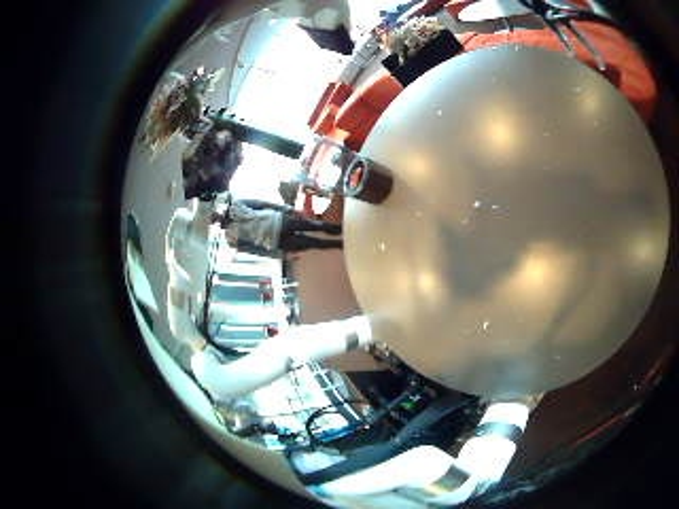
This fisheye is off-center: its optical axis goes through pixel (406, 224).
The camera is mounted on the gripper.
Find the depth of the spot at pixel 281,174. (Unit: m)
3.465
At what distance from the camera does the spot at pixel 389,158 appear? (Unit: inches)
18.1
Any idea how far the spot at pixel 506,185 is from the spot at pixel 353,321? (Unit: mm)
526
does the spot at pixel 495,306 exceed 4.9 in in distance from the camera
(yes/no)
Yes.
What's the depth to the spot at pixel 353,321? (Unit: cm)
42.4
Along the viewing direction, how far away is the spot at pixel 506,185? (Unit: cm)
24.0
